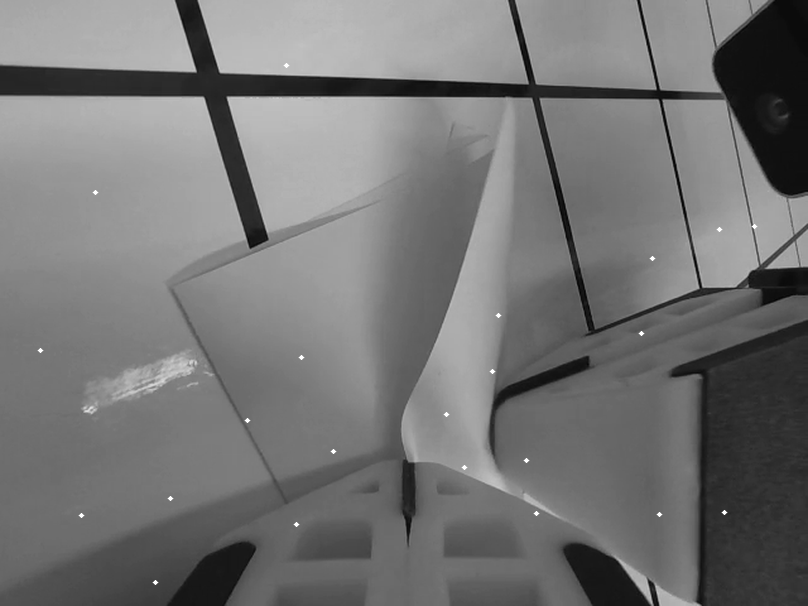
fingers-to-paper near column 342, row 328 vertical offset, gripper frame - Up: 26 millimetres
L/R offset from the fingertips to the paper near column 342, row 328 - Left: 13 millimetres
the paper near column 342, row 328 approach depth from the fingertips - 14 millimetres
